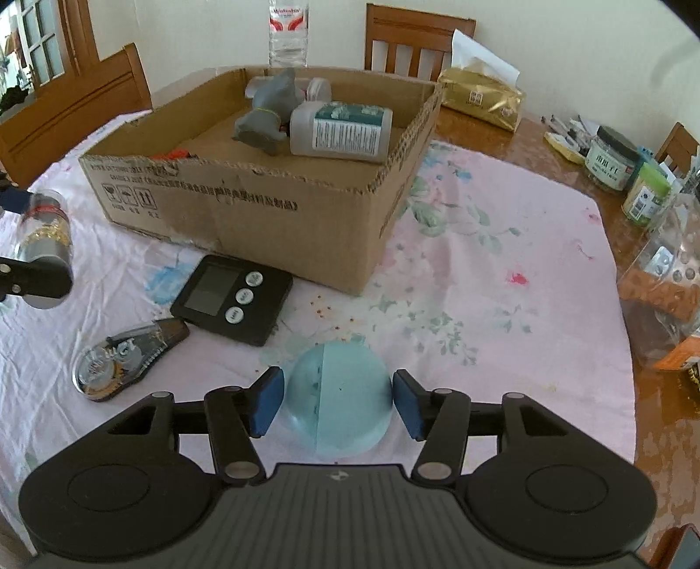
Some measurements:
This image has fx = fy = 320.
[INFO] camera depth of pixel (447, 287) (m): 0.21
[INFO] camera depth of pixel (240, 120) (m): 0.23
[INFO] camera depth of pixel (518, 232) (m): 0.24
[INFO] camera depth of pixel (373, 95) (m): 0.31
